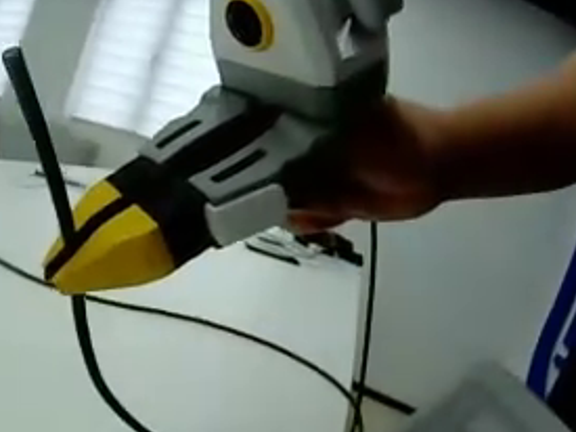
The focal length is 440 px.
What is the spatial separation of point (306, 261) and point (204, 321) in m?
0.893

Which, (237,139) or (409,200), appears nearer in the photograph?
(237,139)

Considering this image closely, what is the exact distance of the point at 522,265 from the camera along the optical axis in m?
2.280

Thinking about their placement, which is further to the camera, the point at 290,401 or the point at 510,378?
the point at 290,401

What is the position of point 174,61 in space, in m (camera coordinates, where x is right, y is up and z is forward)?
(-0.699, 1.049, 2.790)

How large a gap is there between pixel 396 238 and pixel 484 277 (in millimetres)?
570

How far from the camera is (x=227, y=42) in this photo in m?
0.203

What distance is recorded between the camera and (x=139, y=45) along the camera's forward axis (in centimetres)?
283.5

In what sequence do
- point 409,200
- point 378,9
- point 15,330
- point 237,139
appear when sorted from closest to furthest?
point 378,9 < point 237,139 < point 409,200 < point 15,330

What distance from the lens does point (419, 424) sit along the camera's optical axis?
34.3cm

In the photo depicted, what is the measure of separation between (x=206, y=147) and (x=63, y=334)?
0.994 ft

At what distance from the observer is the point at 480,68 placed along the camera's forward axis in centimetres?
236.1

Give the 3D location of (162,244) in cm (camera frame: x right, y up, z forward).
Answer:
(-5.0, -1.1, 17.1)

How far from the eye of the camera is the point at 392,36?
8.161 ft

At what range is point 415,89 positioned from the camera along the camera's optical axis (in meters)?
2.457

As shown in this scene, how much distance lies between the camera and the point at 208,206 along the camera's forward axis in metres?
0.175

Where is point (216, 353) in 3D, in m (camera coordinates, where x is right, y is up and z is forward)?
(-0.082, -0.164, 0.509)

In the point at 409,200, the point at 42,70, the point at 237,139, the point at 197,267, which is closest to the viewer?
the point at 237,139

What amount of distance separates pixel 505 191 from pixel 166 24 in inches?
117.67

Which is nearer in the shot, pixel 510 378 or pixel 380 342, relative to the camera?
pixel 510 378

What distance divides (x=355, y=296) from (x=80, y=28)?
2.937m

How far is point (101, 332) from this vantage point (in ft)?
1.430

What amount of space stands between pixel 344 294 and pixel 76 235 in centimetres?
104.3
